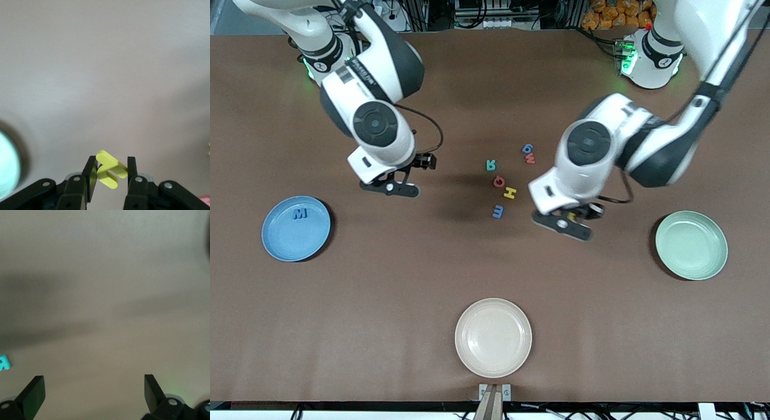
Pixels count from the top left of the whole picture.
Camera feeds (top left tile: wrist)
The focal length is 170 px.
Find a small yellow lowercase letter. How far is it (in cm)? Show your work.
Pixel: (109, 169)
Edge pixels: (100, 180), (116, 159)
Span in the image = √((116 - 100)² + (180 - 159)²) = 26 px
Physical span ≈ 2.4 cm
Distance = focal length · physical span / span in the image = 170 · 2.4 / 26 = 15.7 cm
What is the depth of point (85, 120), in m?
0.36
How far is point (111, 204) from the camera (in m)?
0.40
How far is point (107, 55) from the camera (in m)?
0.33
